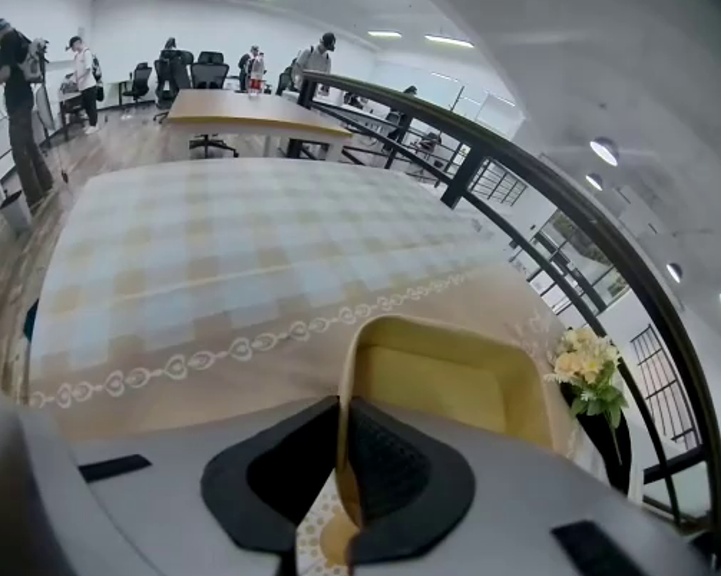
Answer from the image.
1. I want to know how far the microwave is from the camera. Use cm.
not found
